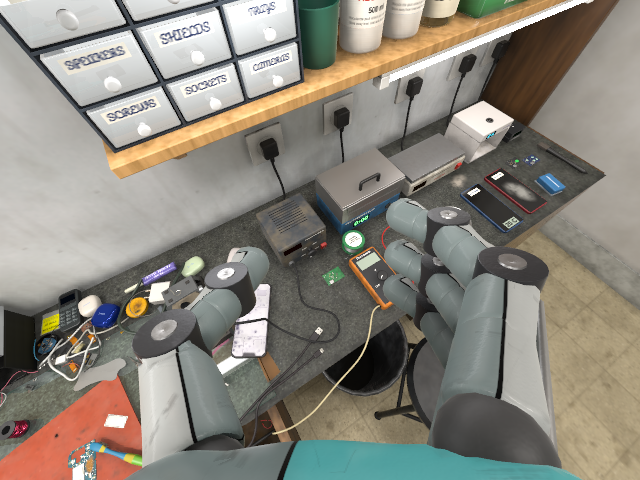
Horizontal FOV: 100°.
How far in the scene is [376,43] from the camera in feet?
1.38

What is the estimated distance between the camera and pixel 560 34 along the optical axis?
27.58 inches

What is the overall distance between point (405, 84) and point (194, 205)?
24.24 inches

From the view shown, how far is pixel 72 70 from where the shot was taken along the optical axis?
25.7 cm

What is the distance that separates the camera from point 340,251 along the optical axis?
66.2cm

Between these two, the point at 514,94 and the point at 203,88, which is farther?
the point at 514,94

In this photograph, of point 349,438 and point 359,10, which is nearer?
point 359,10

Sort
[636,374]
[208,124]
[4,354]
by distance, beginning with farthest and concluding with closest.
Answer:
[636,374], [4,354], [208,124]

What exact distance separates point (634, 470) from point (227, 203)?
173.2 cm

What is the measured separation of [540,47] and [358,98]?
1.837ft

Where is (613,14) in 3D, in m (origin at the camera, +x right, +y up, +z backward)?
(1.031, 0.792, -0.942)

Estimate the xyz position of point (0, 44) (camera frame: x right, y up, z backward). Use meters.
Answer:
(-0.371, 0.227, -0.312)

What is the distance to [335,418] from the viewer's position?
1116mm

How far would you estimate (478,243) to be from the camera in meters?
0.07

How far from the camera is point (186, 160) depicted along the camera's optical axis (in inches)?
21.25

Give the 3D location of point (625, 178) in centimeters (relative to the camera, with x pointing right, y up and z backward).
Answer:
(127.5, 25.7, -111.9)

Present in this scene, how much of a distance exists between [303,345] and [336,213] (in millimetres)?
300

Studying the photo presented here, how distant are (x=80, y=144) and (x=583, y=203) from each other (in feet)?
6.12

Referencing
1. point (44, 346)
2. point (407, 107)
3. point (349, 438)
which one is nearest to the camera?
point (44, 346)

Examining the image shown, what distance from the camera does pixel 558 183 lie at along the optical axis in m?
0.72

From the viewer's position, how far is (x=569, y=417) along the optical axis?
1090mm

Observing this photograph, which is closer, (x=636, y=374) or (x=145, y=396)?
(x=145, y=396)

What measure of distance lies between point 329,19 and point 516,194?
0.66m
